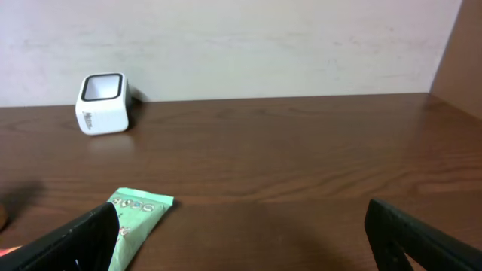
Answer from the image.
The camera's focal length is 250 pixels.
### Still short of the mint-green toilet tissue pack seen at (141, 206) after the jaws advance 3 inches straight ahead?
Yep

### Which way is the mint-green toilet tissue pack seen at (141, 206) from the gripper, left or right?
Pretty sure it's left.

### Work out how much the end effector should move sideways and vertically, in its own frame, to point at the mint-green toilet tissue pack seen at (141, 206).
It's 4.4 inches left and 4.7 inches down.

